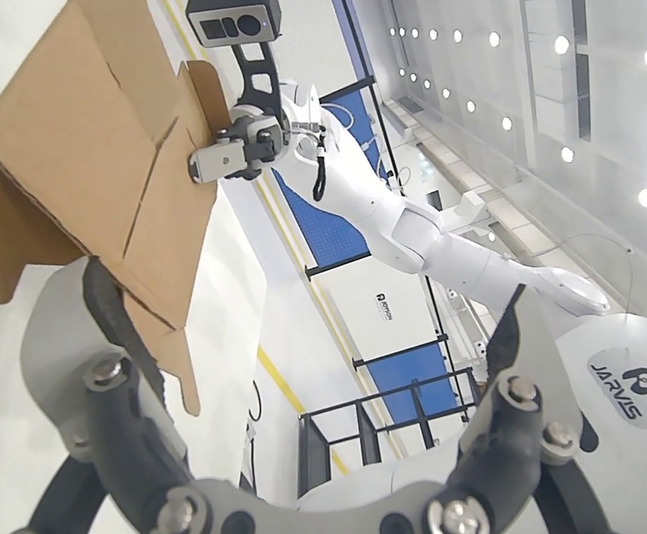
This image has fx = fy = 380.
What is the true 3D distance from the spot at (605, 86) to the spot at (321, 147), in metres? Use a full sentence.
The segment joining the spot at (605, 86) and the spot at (321, 147) has a length of 4.715 m.
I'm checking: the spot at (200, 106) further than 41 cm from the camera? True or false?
false
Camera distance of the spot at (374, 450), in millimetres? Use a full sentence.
The spot at (374, 450) is at a depth of 2147 mm.
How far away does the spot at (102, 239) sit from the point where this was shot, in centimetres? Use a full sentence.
Measured from the camera, the spot at (102, 239) is 14.4 cm away.
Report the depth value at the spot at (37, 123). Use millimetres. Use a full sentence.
Looking through the camera, the spot at (37, 123) is about 116 mm away.
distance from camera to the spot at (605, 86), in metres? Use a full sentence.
Along the camera's viewing axis, the spot at (605, 86) is 3.685 m out.
